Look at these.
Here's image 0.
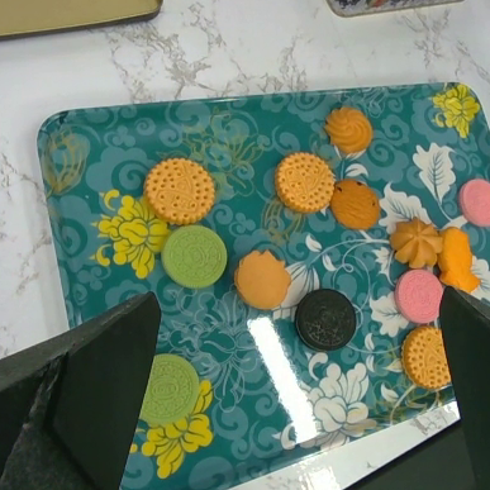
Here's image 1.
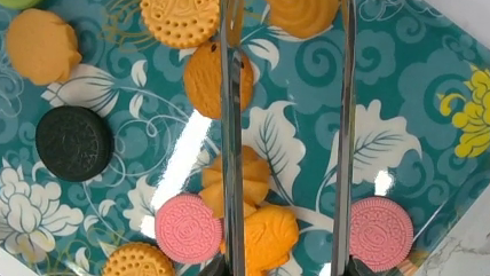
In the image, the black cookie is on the left.
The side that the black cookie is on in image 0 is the right.
